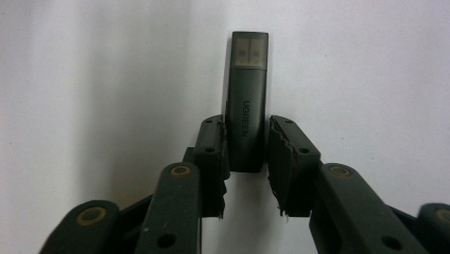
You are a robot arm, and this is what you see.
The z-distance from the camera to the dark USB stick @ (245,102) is 3.5 inches.
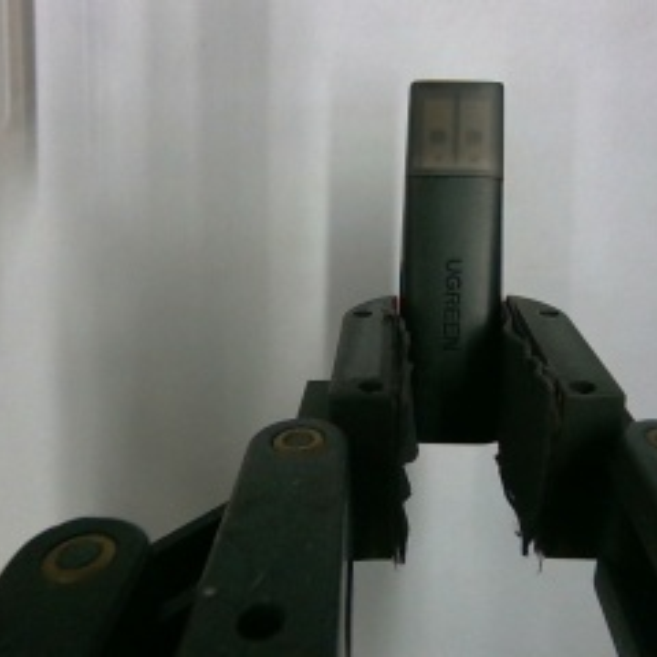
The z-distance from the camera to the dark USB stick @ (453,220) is 3.4 inches.
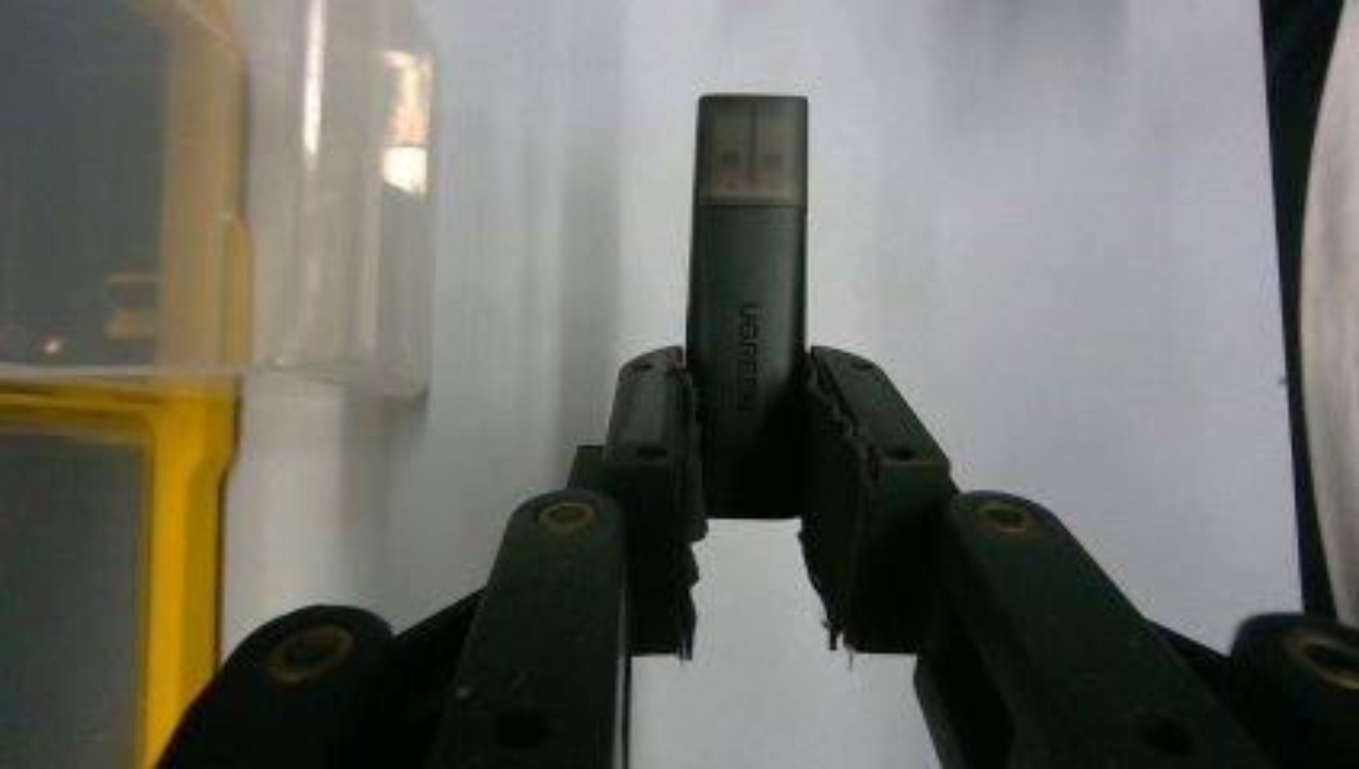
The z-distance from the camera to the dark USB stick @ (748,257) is 3.4 inches.
